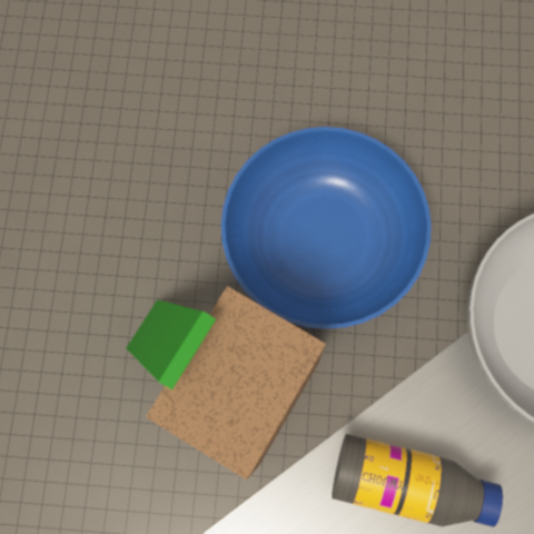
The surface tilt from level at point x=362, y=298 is 42°.
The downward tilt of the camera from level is 77°.
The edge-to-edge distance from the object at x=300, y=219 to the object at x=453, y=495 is 8 cm.
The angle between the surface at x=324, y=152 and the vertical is 42°.
